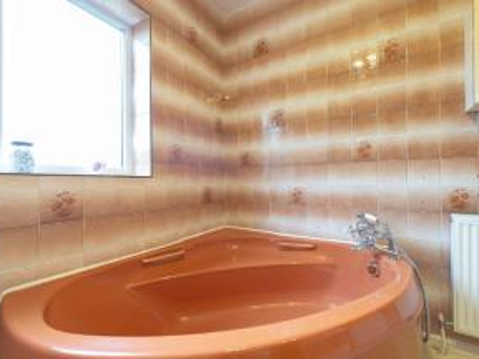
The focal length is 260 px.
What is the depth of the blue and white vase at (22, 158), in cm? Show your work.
Edge pixels: (22, 140), (22, 173)
Real size ≈ 11.1 cm
Apparent size = 173 - 140 = 33 px
Distance = focal length · real size / apparent size = 260 · 11.1 / 33 = 87.5 cm
